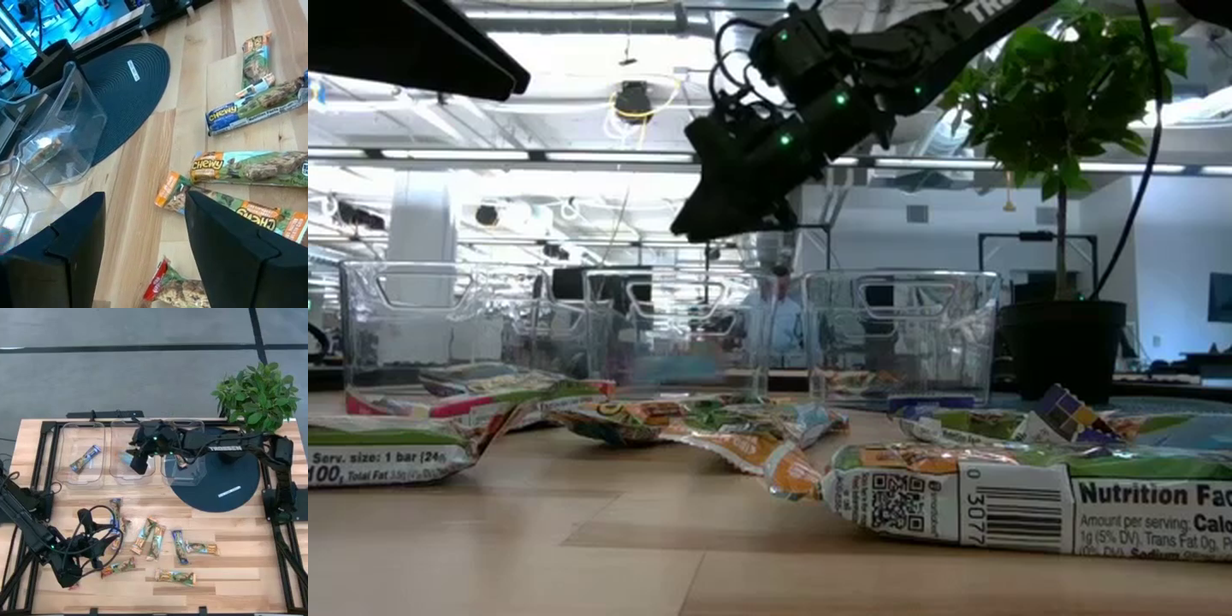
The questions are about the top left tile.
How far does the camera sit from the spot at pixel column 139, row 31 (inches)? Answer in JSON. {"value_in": 25.1}
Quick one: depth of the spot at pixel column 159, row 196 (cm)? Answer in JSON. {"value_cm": 30.6}
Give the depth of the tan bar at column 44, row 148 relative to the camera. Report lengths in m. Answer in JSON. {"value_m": 0.344}
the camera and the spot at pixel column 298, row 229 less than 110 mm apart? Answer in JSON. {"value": false}
